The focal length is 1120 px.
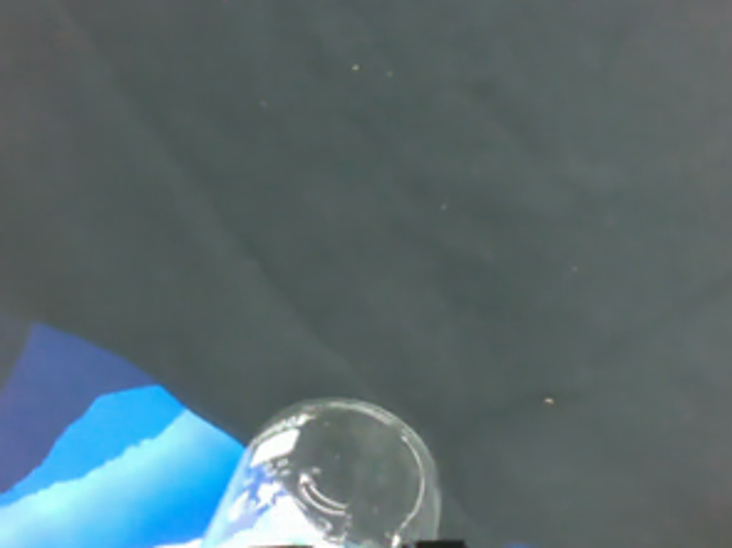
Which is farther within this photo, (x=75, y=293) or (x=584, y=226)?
(x=75, y=293)

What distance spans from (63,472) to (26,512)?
0.025 m

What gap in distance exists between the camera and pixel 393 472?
0.386m

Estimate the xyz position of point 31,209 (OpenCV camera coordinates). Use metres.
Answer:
(-0.118, -0.023, 0.394)

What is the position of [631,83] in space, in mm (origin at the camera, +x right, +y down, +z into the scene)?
(84, -60, 354)

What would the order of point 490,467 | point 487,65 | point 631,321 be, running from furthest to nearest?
point 490,467 → point 631,321 → point 487,65

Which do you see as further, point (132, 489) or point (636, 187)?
point (132, 489)

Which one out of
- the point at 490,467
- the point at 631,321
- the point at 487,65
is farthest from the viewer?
the point at 490,467

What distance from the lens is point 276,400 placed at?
1.341 feet

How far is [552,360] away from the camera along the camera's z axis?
390mm

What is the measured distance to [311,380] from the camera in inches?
15.91

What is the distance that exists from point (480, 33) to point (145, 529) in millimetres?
228

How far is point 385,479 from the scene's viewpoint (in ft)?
1.250

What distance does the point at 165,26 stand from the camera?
0.365m

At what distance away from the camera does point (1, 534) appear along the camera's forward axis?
17.46 inches

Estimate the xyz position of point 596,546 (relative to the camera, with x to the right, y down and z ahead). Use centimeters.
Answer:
(8.5, 10.0, 41.3)

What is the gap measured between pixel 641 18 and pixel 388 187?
0.096m

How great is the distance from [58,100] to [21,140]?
0.067 ft

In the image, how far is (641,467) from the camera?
0.399 metres

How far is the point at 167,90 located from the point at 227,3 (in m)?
0.036

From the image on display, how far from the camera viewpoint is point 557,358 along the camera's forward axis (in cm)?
38.9

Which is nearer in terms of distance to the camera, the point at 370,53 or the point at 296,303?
the point at 370,53
